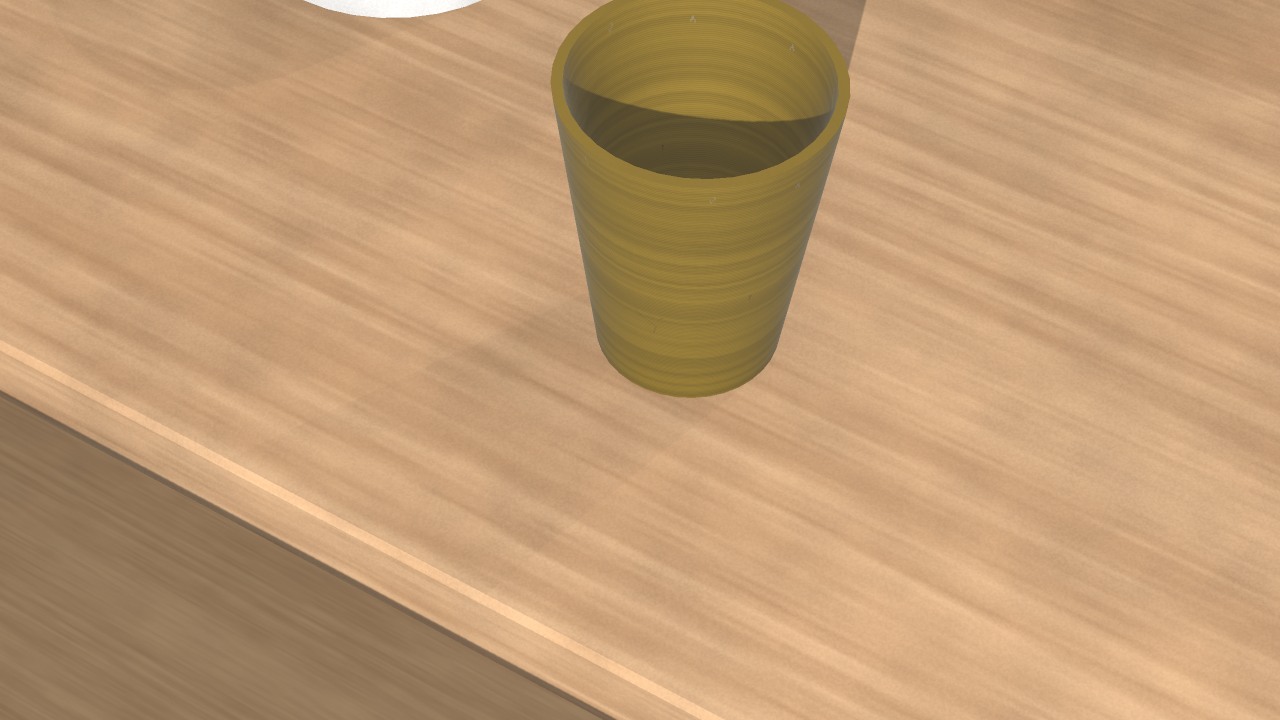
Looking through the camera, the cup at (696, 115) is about 56.4 cm away.
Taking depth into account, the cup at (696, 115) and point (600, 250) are 5.7 cm apart.
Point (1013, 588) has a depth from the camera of 53.2 cm.
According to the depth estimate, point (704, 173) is 57.8 cm from the camera.
